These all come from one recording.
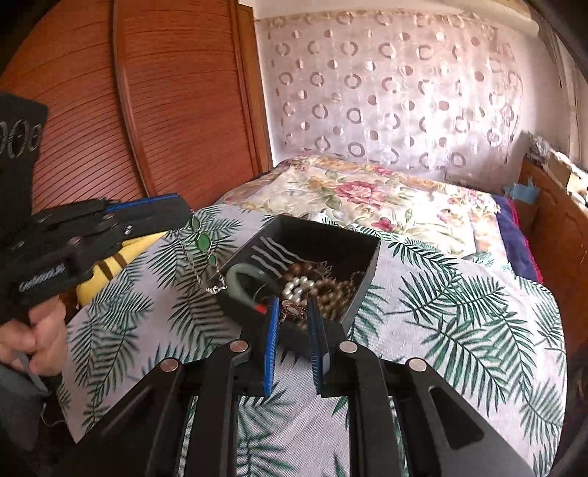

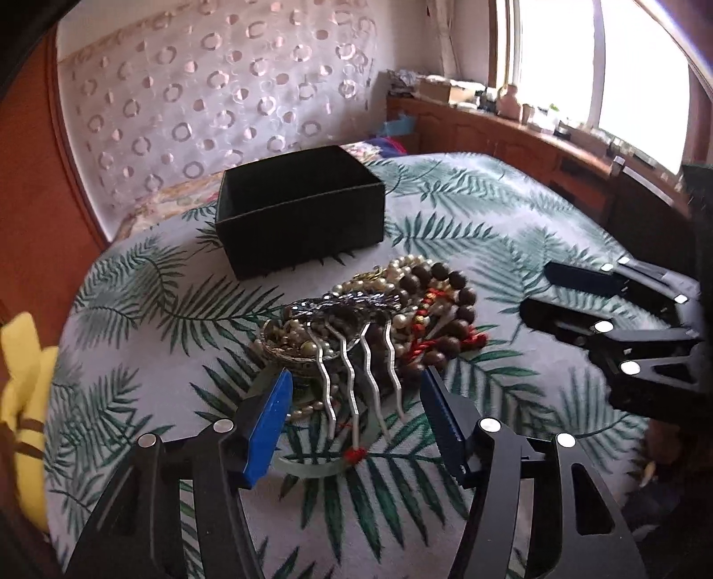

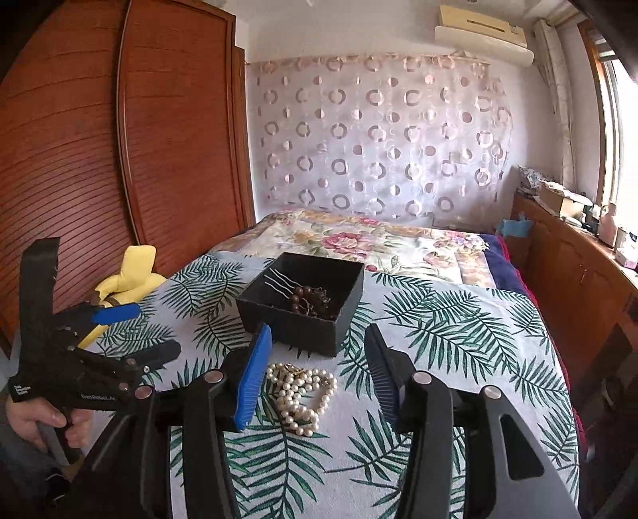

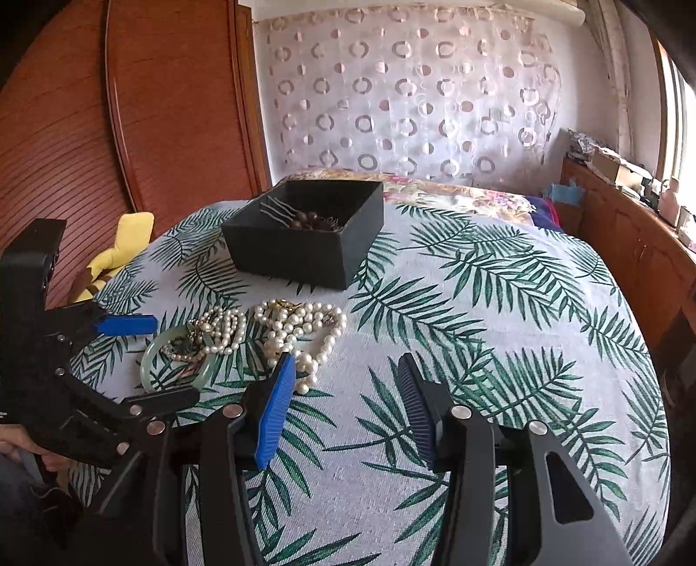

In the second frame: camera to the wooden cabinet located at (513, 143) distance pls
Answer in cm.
Around 104.9cm.
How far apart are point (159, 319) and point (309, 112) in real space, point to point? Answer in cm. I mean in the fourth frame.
Roughly 219.2cm in a straight line.
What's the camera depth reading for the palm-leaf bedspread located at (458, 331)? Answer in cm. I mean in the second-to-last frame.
Roughly 28.1cm from the viewpoint.
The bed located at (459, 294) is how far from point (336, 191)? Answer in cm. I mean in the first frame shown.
Best guess: 91.6cm.
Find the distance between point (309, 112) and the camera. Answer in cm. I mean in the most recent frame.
Somewhere near 181.1cm.
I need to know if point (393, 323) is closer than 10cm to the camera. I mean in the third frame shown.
No
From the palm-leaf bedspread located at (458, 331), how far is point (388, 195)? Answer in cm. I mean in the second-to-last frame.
They're about 193.0cm apart.
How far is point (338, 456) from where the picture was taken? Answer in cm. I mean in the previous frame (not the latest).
About 16.6cm.
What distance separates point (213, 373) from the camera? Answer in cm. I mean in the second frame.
Maybe 15.4cm.
